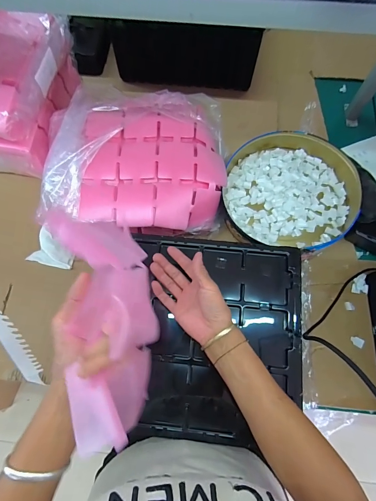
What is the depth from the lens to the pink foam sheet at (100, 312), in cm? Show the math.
Edges: (92, 223), (119, 451)
True size across the line of sight ≈ 26.7 cm
Size in pixels = √((119 - 92)² + (451 - 223)²) = 230 px
Focal length ≈ 290 px
Depth = focal length · true size / size in pixels = 290 · 26.7 / 230 = 33.7 cm
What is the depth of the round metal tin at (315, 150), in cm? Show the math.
Edges: (226, 214), (359, 213)
True size across the line of sight ≈ 31.3 cm
Size in pixels = √((359 - 226)² + (214 - 213)²) = 133 px
Depth = focal length · true size / size in pixels = 290 · 31.3 / 133 = 68.2 cm
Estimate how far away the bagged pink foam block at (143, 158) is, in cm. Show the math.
Edges: (42, 173), (226, 173)
True size across the line of sight ≈ 41.3 cm
Size in pixels = 226 - 42 = 184 px
Depth = focal length · true size / size in pixels = 290 · 41.3 / 184 = 65.1 cm
